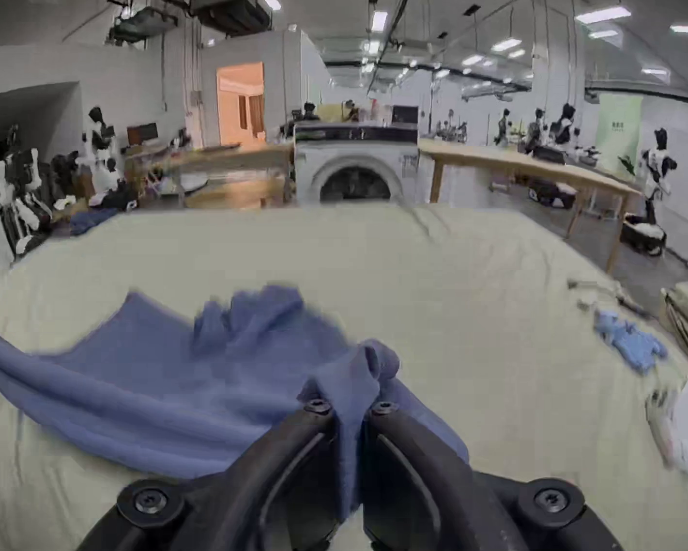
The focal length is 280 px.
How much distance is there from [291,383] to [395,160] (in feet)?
3.839

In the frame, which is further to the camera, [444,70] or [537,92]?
[444,70]

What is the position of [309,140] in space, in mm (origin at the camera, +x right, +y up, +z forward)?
(-163, 619, 1166)

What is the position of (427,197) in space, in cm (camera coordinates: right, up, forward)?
(43.4, 40.4, 134.8)

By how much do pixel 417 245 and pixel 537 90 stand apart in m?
6.745

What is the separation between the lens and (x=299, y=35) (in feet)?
14.282

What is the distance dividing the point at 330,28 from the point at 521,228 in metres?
7.432

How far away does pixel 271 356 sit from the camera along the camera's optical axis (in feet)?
1.026

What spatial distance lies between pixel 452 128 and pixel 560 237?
5.386m

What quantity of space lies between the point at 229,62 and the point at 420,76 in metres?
4.720

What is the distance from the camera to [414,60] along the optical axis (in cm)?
556.3

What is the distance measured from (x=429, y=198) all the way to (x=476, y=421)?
126.7 centimetres

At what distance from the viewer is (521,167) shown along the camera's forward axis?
114.1 centimetres

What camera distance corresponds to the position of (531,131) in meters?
3.827

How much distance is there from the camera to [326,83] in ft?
19.549

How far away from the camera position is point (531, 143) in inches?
153.97

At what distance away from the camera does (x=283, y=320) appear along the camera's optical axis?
0.364 metres

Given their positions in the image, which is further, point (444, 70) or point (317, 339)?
point (444, 70)

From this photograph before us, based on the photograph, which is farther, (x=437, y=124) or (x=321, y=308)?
(x=437, y=124)

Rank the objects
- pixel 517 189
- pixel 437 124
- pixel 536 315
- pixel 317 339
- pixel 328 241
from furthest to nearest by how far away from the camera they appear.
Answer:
pixel 437 124 > pixel 517 189 > pixel 328 241 > pixel 536 315 > pixel 317 339

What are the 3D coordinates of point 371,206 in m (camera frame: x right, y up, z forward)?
(0.090, 0.226, 0.884)

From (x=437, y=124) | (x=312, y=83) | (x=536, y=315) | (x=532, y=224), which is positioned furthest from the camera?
(x=437, y=124)

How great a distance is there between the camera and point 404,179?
1.257m
